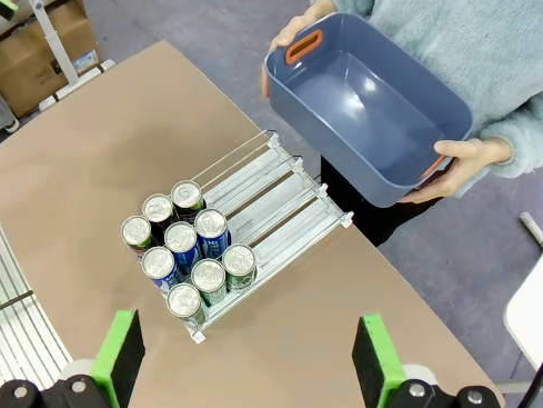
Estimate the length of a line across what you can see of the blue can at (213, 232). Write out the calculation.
Physical span ≈ 4.4 cm
Edges: (200, 237), (226, 229)
Span in the image = √((226 − 200)² + (237 − 229)²) = 27 px
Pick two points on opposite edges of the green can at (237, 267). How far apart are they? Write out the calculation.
Physical span ≈ 4.6 cm
Edges: (226, 270), (255, 264)
Span in the image = √((255 − 226)² + (270 − 264)²) = 30 px
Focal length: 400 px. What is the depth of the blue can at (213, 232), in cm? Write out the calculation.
Distance = focal length × physical span ÷ span in the image = 400 × 4.4 ÷ 27 = 65.2 cm
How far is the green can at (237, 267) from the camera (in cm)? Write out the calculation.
Distance = focal length × physical span ÷ span in the image = 400 × 4.6 ÷ 30 = 61.3 cm
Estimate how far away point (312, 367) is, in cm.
67.0
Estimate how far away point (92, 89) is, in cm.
92.6
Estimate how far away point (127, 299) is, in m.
0.72
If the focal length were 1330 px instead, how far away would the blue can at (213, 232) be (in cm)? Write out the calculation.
Distance = focal length × physical span ÷ span in the image = 1330 × 4.4 ÷ 27 = 216.7 cm
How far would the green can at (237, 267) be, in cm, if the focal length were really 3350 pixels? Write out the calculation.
Distance = focal length × physical span ÷ span in the image = 3350 × 4.6 ÷ 30 = 513.7 cm
